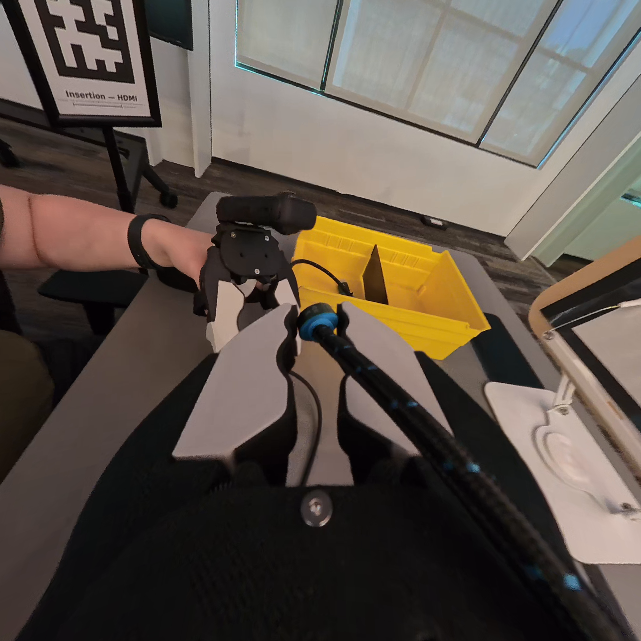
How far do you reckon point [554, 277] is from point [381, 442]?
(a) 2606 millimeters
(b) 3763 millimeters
(b) 3763 millimeters
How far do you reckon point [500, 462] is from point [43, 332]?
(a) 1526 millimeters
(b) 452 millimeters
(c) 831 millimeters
(a) 1526 millimeters
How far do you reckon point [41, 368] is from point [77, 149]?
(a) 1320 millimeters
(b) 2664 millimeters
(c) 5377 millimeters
(b) 2664 millimeters
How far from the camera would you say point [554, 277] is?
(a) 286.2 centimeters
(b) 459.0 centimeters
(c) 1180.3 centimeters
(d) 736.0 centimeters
(a) 286.2 centimeters
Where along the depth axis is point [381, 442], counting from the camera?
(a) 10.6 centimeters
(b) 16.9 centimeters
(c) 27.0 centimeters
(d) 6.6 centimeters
(d) 6.6 centimeters
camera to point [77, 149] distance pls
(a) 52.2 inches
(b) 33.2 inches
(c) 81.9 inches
(c) 81.9 inches
